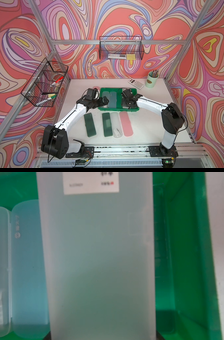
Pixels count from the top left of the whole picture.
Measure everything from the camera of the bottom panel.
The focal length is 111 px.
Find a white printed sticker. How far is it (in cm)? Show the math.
Position in the image: (91, 181)
Edge pixels: (63, 183), (119, 181)
Span in pixels = sqrt((119 - 63)^2 + (183 - 181)^2) = 56 px
Real span ≈ 3.6 cm
Depth = focal length * real span / span in pixels = 111 * 3.6 / 56 = 7.1 cm
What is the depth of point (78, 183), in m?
0.070
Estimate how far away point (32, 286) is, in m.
0.194
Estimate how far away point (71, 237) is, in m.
0.075
